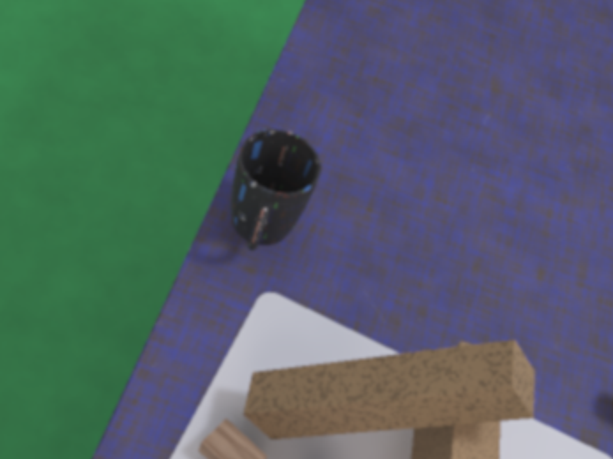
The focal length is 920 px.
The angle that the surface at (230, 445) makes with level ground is 0°.
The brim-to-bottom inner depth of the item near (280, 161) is 9 cm.
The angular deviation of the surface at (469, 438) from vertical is 90°.
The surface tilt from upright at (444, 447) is 1°.
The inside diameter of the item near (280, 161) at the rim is 7 cm.
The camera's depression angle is 53°.
